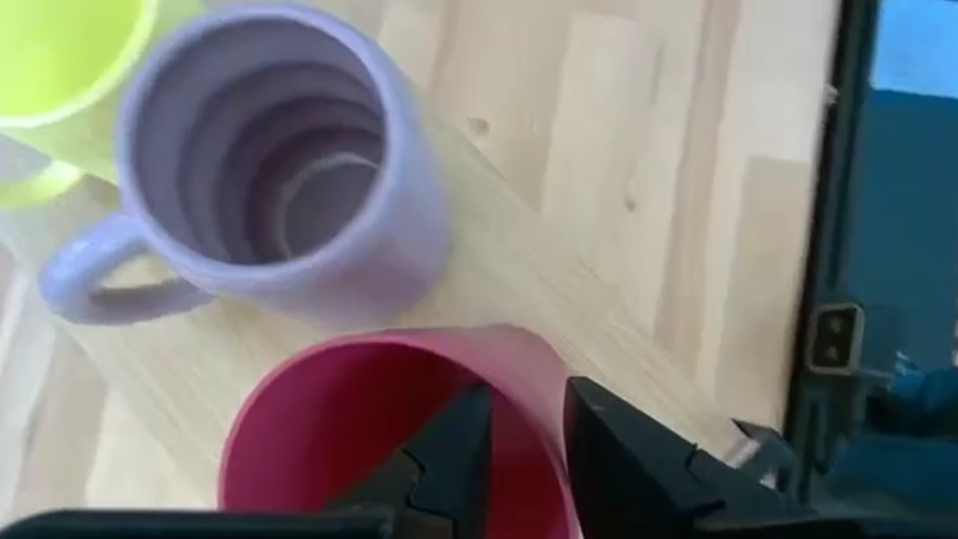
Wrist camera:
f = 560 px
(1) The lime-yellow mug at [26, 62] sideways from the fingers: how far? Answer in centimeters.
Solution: left by 17.0
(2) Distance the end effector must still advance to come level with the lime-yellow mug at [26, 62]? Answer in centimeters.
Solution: 12.0
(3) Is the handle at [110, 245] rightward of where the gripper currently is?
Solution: nope
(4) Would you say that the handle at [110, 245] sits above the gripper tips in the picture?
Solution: yep
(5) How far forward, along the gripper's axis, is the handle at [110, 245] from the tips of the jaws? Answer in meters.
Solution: 0.056
